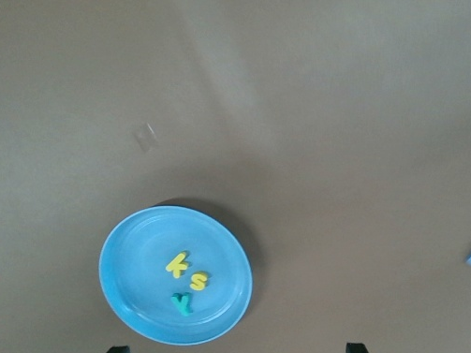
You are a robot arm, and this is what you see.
Question: How far forward of the tool tip is the round bright blue shallow plate @ (142, 244), along the tool axis?
1: 41.1 inches
2: 6.6 inches
3: 22.3 inches
4: 12.1 inches
Answer: 4

Question: Should the hand be moved left or right to match up with the round bright blue shallow plate @ (142, 244)?
1: left
2: right
Answer: 1

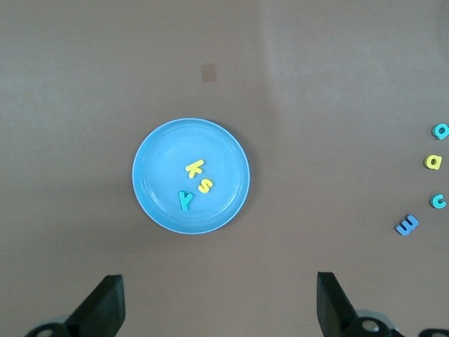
Question: How far forward of the tool tip is the round bright blue shallow plate @ (183, 141), along the tool axis?
1: 9.2 inches
2: 15.8 inches
Answer: 2

Question: Should the hand be moved left or right to match up with the round bright blue shallow plate @ (183, 141)?
1: left
2: right
Answer: 1

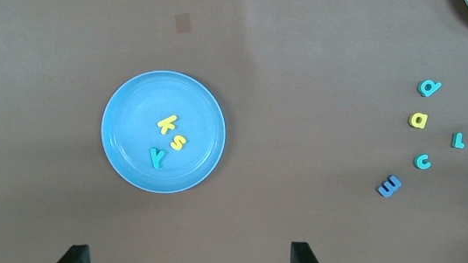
Question: How far forward of the tool tip is the round bright blue shallow plate @ (153, 96), along the tool axis?
1: 15.6 inches
2: 10.6 inches
Answer: 1

Question: Should the hand be moved left or right to match up with the round bright blue shallow plate @ (153, 96)?
1: right
2: left
Answer: 2

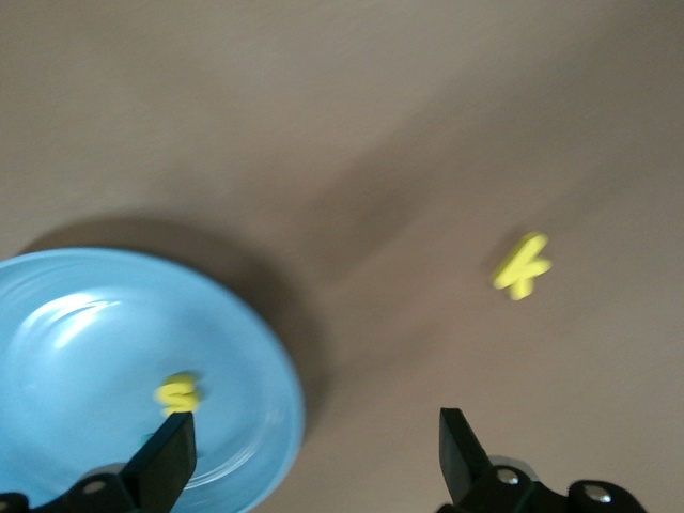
Question: How far forward of the tool tip is the round bright blue shallow plate @ (100, 323), along the tool axis?
1: 2.4 inches
2: 4.5 inches
3: 1.3 inches
Answer: 1

Question: Should the hand be moved left or right to match up with the round bright blue shallow plate @ (100, 323)?
1: left
2: right
Answer: 1

